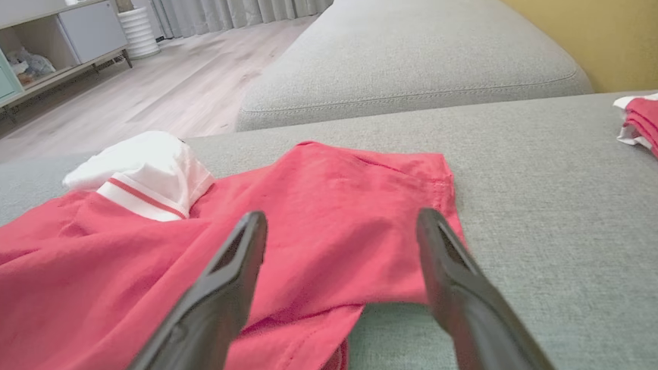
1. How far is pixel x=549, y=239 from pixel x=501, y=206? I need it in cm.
About 3.4cm
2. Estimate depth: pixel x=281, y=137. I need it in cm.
About 37.3cm
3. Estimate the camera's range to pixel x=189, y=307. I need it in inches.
About 3.0in
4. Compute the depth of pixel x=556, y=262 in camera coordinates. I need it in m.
About 0.178m
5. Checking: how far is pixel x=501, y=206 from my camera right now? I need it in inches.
About 8.6in
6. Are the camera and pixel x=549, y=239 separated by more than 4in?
Yes
